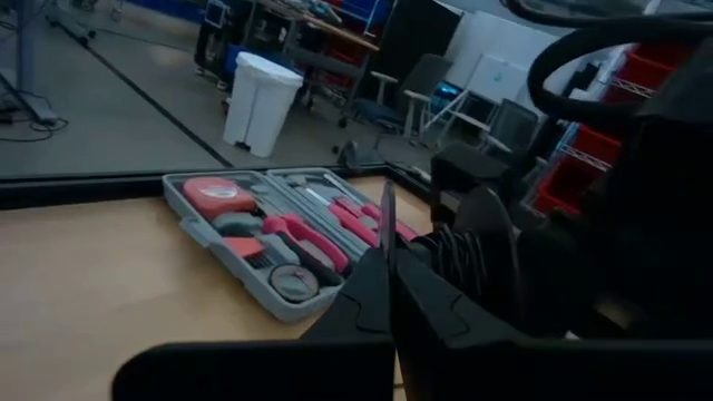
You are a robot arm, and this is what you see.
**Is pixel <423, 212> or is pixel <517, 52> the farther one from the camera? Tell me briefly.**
pixel <517, 52>

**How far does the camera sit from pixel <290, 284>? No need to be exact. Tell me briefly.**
1 foot, roughly.

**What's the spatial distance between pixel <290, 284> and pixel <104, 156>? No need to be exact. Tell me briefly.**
That's roughly 7 feet.

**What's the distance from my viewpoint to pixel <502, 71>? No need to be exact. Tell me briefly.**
About 14 feet from the camera.

